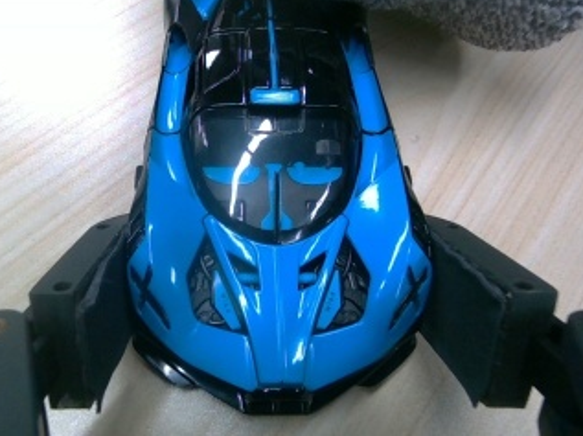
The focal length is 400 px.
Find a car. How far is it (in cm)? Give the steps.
Location: (278, 245)
Opposite edges: (133, 204), (418, 204)
Size in pixels = 418 - 133 = 285 px
Actual size ≈ 6.0 cm
Distance = focal length · actual size / size in pixels = 400 · 6.0 / 285 = 8.4 cm
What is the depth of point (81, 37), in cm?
15.8
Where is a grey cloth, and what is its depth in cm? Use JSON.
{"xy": [508, 22], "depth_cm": 11.5}
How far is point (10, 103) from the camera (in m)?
0.140
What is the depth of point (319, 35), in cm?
9.4
